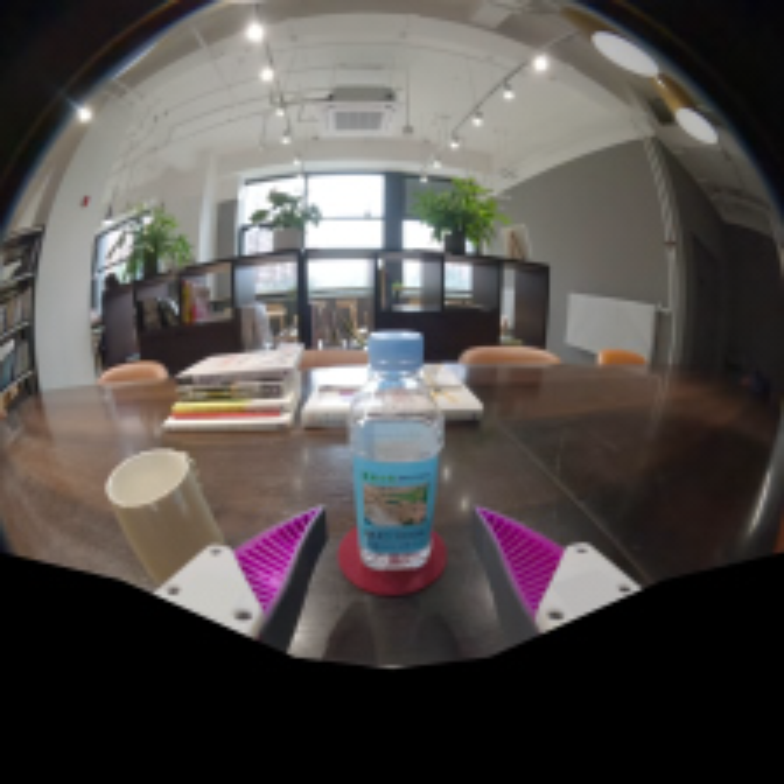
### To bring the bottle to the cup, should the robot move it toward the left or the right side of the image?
left

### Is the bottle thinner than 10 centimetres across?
yep

